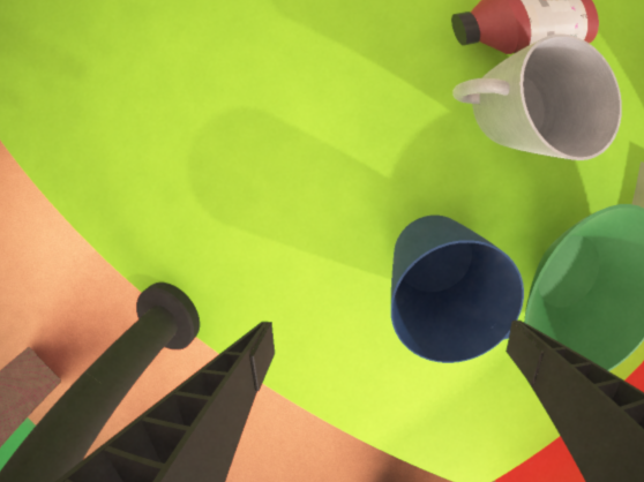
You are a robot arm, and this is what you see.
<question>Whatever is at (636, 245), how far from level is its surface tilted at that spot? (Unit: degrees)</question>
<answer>58</answer>
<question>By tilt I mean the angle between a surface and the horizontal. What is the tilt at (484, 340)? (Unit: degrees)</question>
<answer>87</answer>
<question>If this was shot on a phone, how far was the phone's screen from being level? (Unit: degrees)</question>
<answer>19</answer>
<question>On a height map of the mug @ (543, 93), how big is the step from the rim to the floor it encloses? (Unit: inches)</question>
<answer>4.4</answer>
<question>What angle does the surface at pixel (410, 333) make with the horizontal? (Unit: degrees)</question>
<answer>86</answer>
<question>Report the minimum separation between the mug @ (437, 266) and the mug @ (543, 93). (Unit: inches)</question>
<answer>3.0</answer>
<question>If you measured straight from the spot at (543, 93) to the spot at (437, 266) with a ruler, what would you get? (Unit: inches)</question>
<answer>8.2</answer>
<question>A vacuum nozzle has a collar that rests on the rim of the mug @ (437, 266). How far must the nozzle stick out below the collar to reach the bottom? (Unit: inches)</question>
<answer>4.2</answer>
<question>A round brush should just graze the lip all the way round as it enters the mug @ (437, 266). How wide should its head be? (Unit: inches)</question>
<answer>3.8</answer>
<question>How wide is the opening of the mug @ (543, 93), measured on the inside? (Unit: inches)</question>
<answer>3.3</answer>
